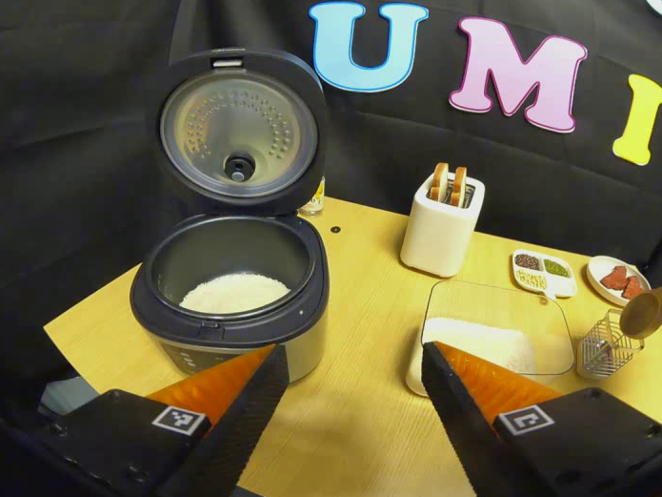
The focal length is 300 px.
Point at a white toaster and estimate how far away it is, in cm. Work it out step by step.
Pixel: (443, 222)
Edge pixels: (409, 211), (473, 233)
Size in pixels = √((473 - 409)² + (233 - 211)²) = 68 px
True size ≈ 12.1 cm
Depth = focal length × true size / size in pixels = 300 × 12.1 / 68 = 53.4 cm
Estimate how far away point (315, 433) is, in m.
0.25
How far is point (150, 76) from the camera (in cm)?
71.8
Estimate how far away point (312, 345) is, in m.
0.29
